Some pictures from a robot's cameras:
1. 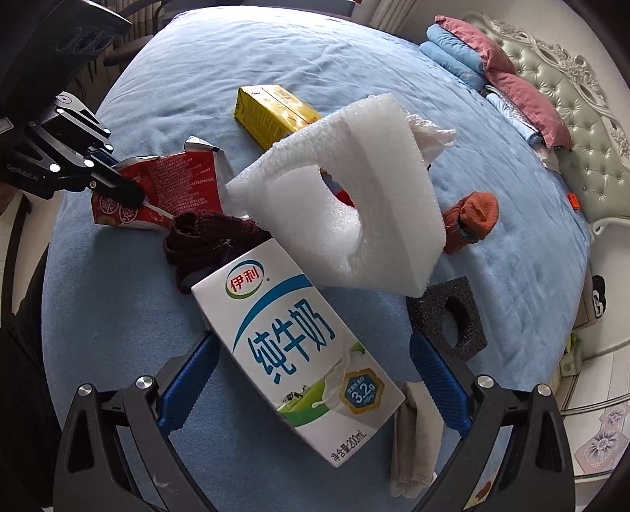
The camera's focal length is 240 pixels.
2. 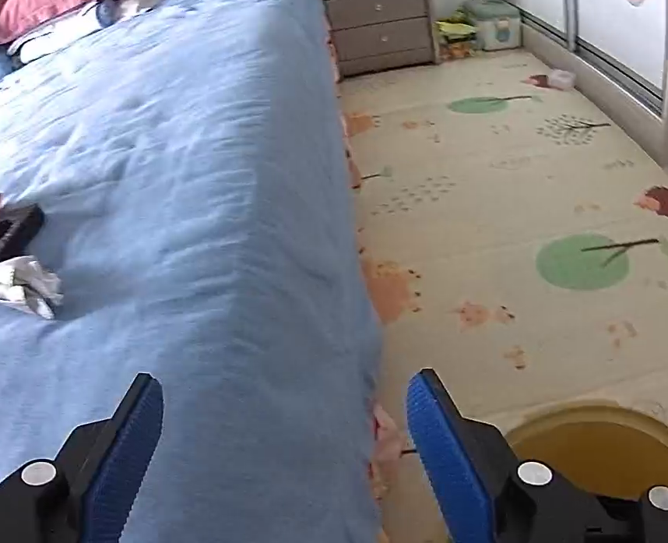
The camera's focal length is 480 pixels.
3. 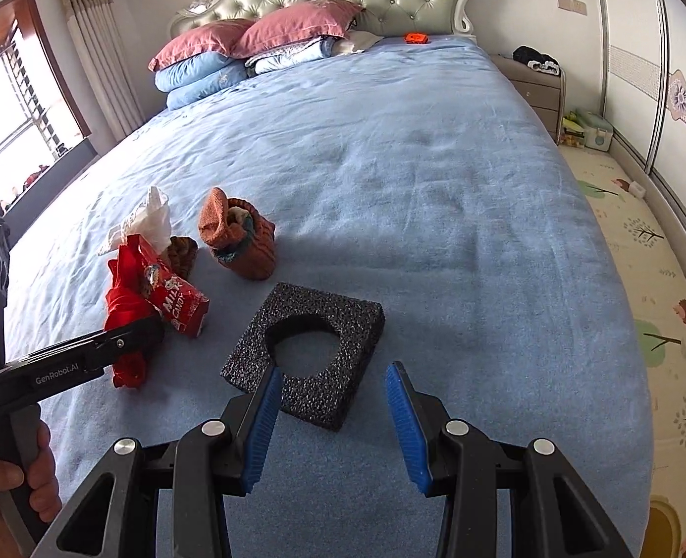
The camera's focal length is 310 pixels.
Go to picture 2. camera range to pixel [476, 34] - 1775mm
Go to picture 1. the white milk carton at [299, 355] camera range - 98mm
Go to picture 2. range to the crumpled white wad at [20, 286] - 242mm
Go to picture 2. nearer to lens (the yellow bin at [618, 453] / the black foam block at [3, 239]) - the black foam block
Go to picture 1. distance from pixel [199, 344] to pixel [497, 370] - 261mm
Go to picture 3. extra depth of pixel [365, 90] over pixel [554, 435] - 418mm
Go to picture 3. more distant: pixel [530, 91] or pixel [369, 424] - pixel [530, 91]
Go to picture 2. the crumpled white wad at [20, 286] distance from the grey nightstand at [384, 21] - 1749mm
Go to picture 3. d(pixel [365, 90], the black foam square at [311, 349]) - 555mm
